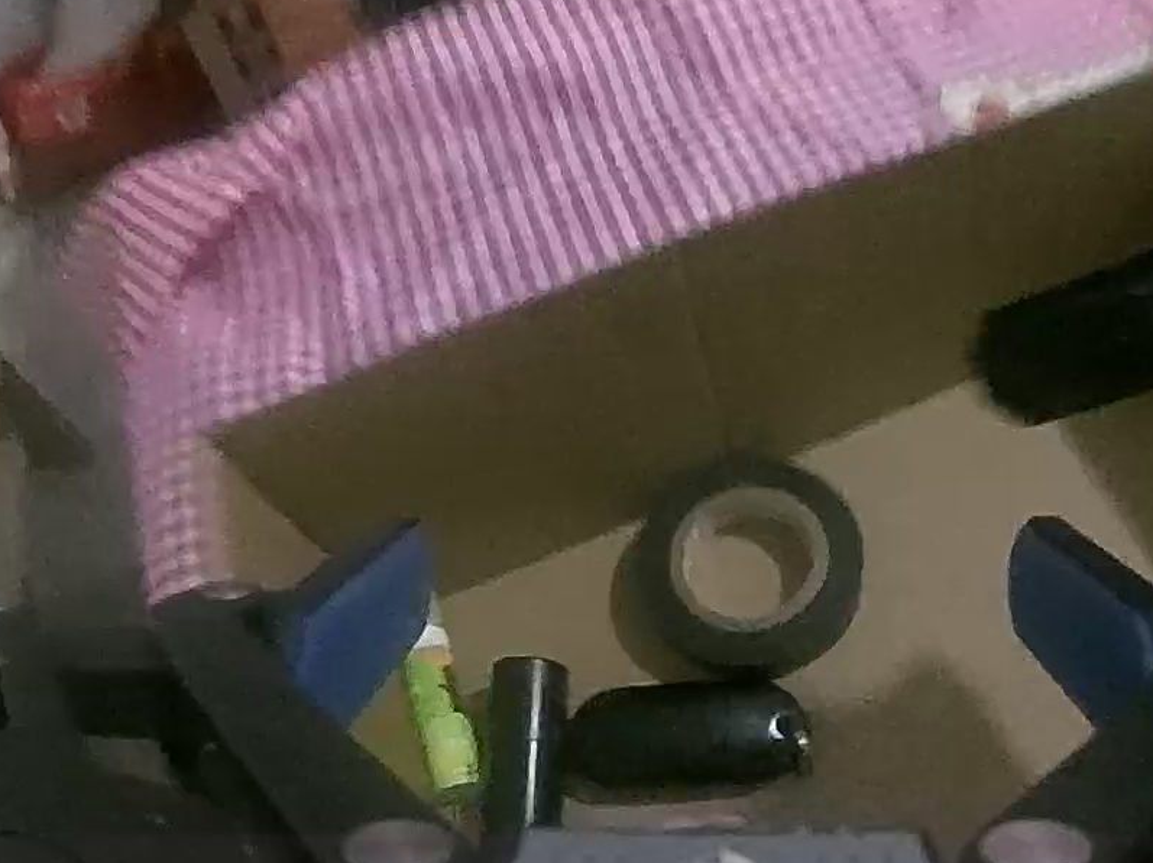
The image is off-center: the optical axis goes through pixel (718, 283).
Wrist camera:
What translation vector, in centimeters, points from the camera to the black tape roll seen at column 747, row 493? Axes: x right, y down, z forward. (0.6, 6.7, 32.7)
